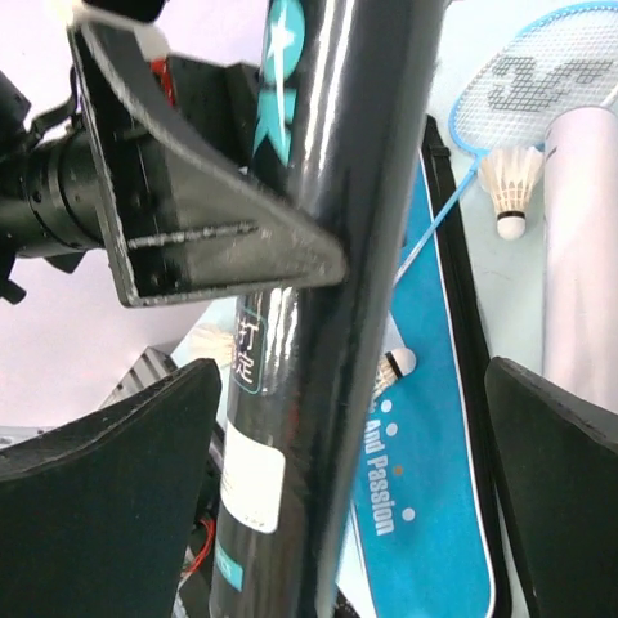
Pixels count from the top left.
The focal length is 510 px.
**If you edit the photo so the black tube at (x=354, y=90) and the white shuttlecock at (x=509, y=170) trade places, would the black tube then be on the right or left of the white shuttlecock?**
right

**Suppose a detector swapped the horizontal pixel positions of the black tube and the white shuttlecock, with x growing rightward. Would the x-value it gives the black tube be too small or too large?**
too large

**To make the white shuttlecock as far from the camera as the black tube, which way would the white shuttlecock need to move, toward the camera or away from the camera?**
toward the camera

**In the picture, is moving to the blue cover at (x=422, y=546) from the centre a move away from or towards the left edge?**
away from

